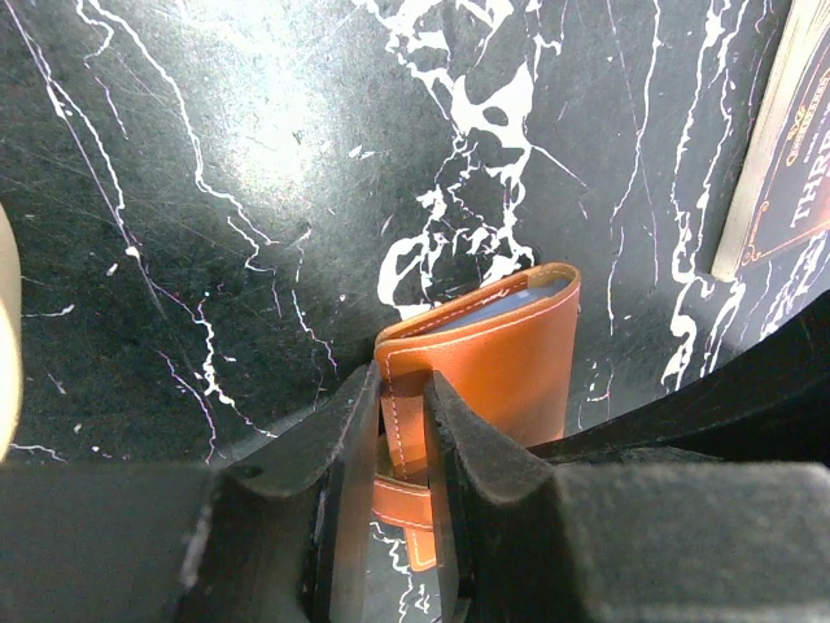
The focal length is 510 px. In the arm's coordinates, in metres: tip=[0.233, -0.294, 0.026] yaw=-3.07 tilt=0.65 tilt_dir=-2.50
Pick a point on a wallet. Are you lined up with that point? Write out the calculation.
Wallet: pixel (499, 340)
Spot straight below the gripper: (399, 379)
Gap right in the image ≈ 0.029 m
Gap up in the image ≈ 0.009 m
Image right, in the arm's axes = (cos(yaw), sin(yaw)) = (cos(-3.07), sin(-3.07)) = (-0.997, -0.072)
Image up, in the arm's axes = (-sin(yaw), cos(yaw)) = (0.072, -0.997)
Move = gap right × image right + gap up × image up = 0.029 × (-0.997, -0.072) + 0.009 × (0.072, -0.997) = (-0.028, -0.011) m
New position = tip + move = (0.233, -0.294) + (-0.028, -0.011) = (0.205, -0.305) m
Length of the move = √((-0.028)² + (-0.011)²) = 0.030 m
Lined up (within 0.02 m)? 0.030 ≥ 0.02, so no
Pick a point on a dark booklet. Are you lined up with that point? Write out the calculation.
Dark booklet: pixel (780, 208)
Spot straight below the gripper: (399, 379)
Gap right in the image ≈ 0.206 m
Gap up in the image ≈ 0.016 m
Image right, in the arm's axes = (cos(yaw), sin(yaw)) = (cos(-3.07), sin(-3.07)) = (-0.997, -0.072)
Image up, in the arm's axes = (-sin(yaw), cos(yaw)) = (0.072, -0.997)
Move = gap right × image right + gap up × image up = 0.206 × (-0.997, -0.072) + 0.016 × (0.072, -0.997) = (-0.204, -0.031) m
New position = tip + move = (0.233, -0.294) + (-0.204, -0.031) = (0.029, -0.325) m
Length of the move = √((-0.204)² + (-0.031)²) = 0.206 m
Lined up (within 0.02 m)? 0.206 ≥ 0.02, so no
